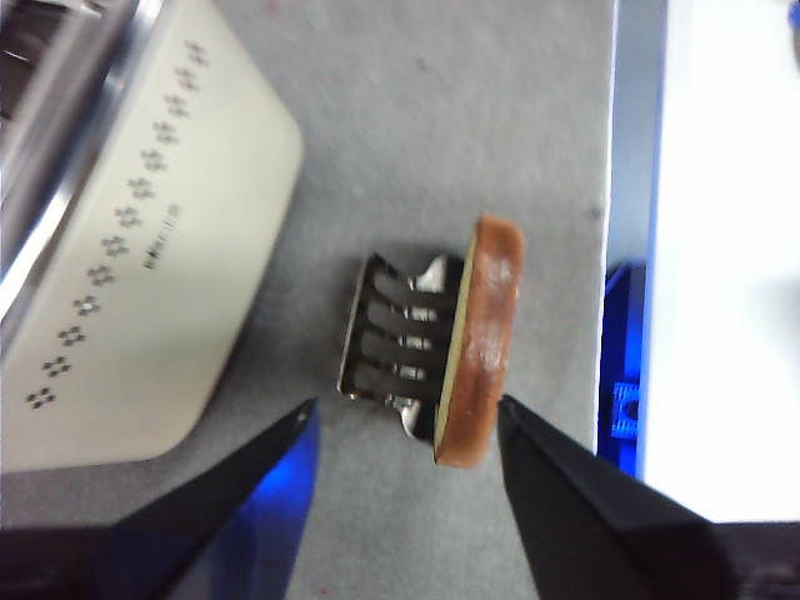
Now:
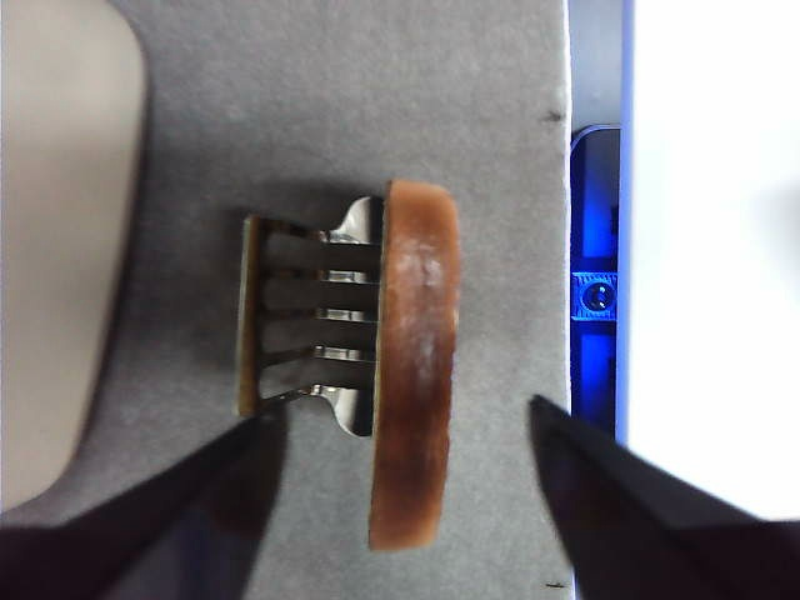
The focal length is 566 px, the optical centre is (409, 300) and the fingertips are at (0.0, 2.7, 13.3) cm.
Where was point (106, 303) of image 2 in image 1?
[242, 315]
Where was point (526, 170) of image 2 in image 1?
[571, 250]
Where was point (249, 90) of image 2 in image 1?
[370, 176]
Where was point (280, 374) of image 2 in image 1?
[368, 375]
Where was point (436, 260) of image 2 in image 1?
[507, 272]
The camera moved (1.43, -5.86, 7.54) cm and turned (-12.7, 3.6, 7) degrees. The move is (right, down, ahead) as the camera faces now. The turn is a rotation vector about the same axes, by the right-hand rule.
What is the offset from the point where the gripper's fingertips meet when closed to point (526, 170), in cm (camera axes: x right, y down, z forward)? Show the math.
In image 1: (571, 250)
Lens distortion: small
With the camera's turn undone = (571, 250) rotated by (12.7, -3.6, -7) degrees = (525, 103)
Shift in y = 103 - 170 = -67 px
Pixels from centre = 103 - 300 = -197 px
Depth = (focal length * move down - pixels from centre * move ahead) / shift = (566 * (-5.86) - (-197) * 7.54) / (-67) = (-3316.76 - (-1485.38)) / (-67) = -1831.38 / (-67) = 27.3 cm
Right of the camera = (x - centre x) * depth / focal length = (526 - 409) * 27.3 / 566 = 5.6 cm
Down from the camera = (y - centre y) * depth / focal length = (170 - 300) * 27.3 / 566 = -6.3 cm
Offset = (right, down, depth) - fingertips = (5.6, -6.3, 27.3) - (0.0, 2.7, 13.3) = (5.6, -9.0, 14.0) cm
Would closing now pinch that exact spot? no
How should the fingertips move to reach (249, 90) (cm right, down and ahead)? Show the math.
In image 1: (370, 176)
Lens distortion: small
With the camera's turn undone = (370, 176) rotated by (12.7, -3.6, -7) degrees = (305, 43)
Shift in x = 305 - 249 = 56 px
Pixels from centre = 305 - 409 = -104 px
Depth = (focal length * move right - pixels from centre * move ahead) / shift = (566 * 1.43 - (-104) * 7.54) / 56 = (809.38 - (-784.16)) / 56 = 1593.54 / 56 = 28.5 cm
Right of the camera = (x - centre x) * depth / focal length = (249 - 409) * 28.5 / 566 = -8.1 cm
Down from the camera = (y - centre y) * depth / focal length = (90 - 300) * 28.5 / 566 = -10.6 cm
Offset = (right, down, depth) - fingertips = (-8.1, -10.6, 28.5) - (0.0, 2.7, 13.3) = (-8.1, -13.3, 15.2) cm
Would closing now pinch that exact spot? no
